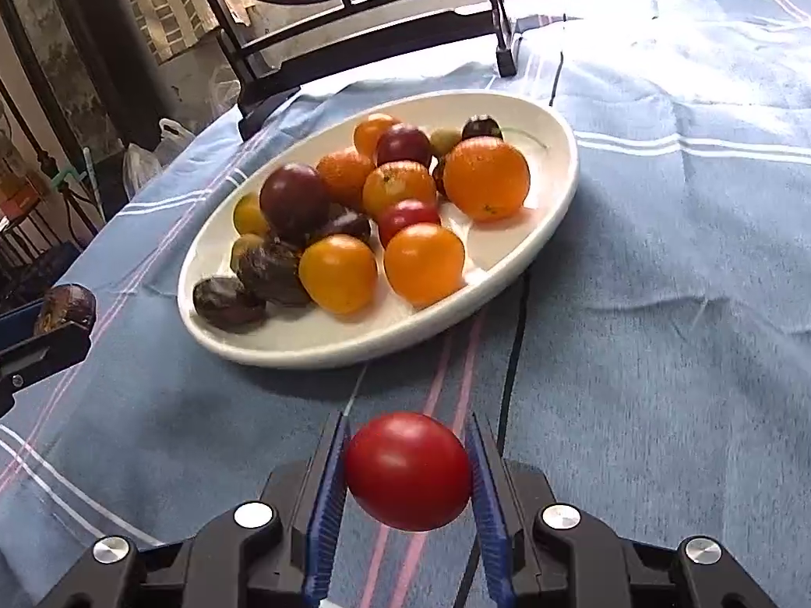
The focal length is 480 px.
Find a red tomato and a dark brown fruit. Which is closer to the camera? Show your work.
Red tomato: at (407, 472), depth ≈ 9.9 cm
Dark brown fruit: at (290, 197), depth ≈ 25.5 cm
Compare the depths: 9.9 < 25.5
Closer to the camera: red tomato
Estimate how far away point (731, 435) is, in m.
0.135
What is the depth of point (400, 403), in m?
0.203
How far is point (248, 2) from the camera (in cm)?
115.8
